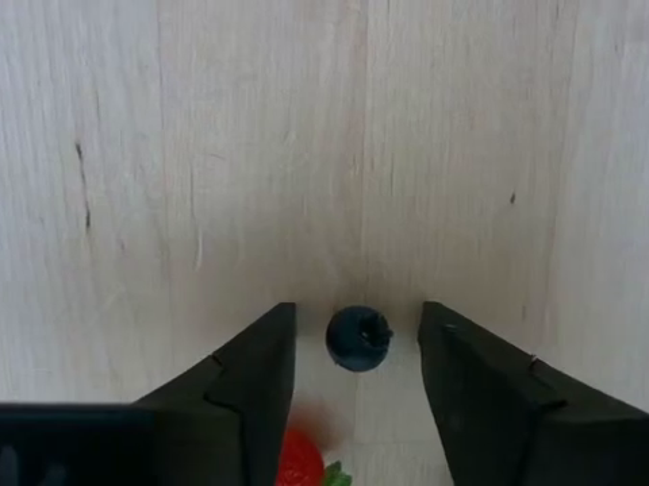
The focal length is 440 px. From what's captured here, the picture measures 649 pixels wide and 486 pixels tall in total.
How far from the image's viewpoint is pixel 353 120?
0.324 ft

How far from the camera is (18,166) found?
0.100 m

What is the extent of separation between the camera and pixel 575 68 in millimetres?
97

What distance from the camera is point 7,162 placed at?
100 millimetres

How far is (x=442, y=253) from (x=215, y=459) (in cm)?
7.1

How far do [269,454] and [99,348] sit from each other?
56 millimetres

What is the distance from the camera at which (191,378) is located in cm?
6.7

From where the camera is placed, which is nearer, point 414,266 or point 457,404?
point 457,404

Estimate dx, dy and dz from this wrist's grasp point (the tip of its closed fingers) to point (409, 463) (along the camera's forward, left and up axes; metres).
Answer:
(0.004, -0.013, -0.037)

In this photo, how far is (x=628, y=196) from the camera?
0.102m

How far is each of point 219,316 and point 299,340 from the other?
2.0cm

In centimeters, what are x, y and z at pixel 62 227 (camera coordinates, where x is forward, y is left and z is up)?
(10.2, 6.2, 0.4)

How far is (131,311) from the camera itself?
0.347ft

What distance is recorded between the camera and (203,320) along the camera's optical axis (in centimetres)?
10.6

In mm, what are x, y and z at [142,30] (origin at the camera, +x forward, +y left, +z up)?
(95, 40, 47)

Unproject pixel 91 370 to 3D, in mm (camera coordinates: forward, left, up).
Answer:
(108, 59, -32)

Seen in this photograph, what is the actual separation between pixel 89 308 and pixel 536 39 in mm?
121

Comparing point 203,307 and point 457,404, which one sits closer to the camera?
point 457,404

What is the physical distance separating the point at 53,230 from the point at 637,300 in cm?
14.1

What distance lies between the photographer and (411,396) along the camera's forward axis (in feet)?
0.361

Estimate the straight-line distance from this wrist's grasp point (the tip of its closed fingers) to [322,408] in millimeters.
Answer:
24

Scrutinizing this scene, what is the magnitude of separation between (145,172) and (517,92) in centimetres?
8.6

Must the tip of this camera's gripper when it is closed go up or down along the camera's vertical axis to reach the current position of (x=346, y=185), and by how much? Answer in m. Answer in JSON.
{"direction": "up", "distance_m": 0.033}

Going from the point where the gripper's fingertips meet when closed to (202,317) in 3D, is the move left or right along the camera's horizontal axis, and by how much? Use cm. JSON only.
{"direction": "left", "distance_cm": 3.9}
